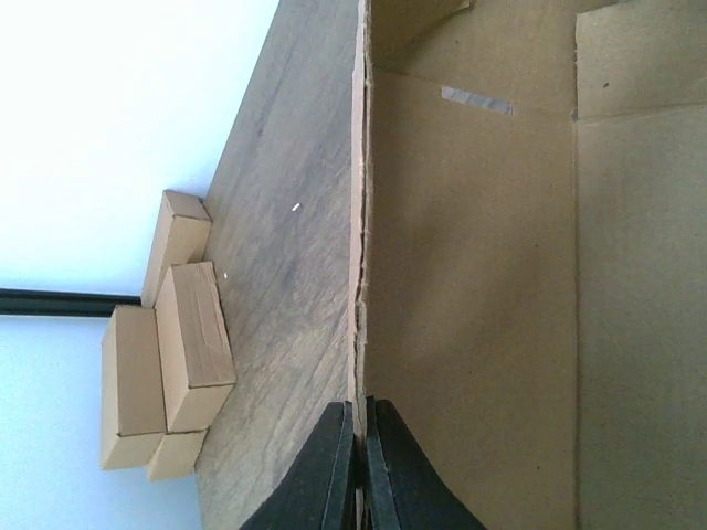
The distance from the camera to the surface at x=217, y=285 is 56 cm.
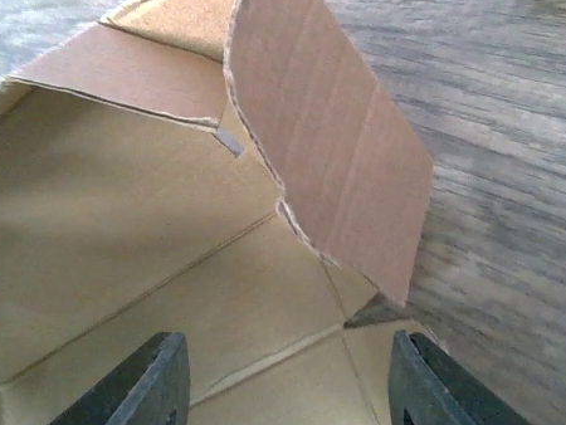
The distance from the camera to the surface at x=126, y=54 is 12 cm.
